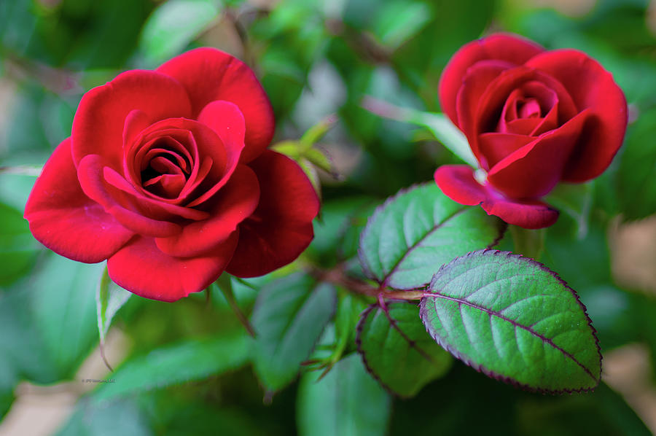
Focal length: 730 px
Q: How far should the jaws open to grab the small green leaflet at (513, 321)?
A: 1.9 centimeters
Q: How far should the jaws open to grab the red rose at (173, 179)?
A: 4.4 centimeters
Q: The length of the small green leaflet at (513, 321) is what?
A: 3.0 centimeters
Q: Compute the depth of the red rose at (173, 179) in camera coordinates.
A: 11.6 centimeters
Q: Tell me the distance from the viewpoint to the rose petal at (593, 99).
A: 13.0 centimeters
